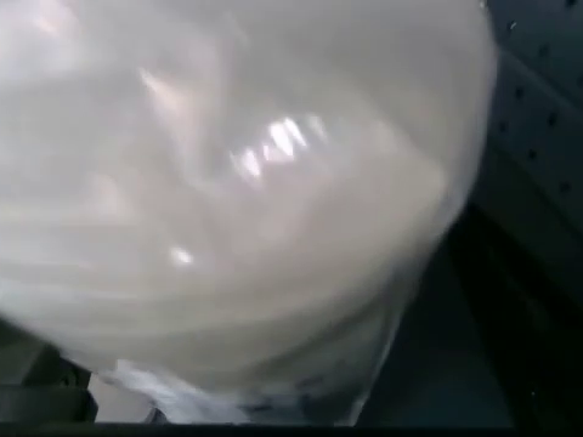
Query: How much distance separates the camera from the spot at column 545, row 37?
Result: 215 mm.
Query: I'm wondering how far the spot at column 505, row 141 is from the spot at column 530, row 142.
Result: 16 mm.
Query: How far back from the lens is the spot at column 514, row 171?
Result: 246 mm.
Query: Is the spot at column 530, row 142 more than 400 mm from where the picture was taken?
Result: No.
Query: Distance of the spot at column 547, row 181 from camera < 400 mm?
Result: Yes.
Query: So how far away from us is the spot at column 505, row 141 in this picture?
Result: 251 mm.
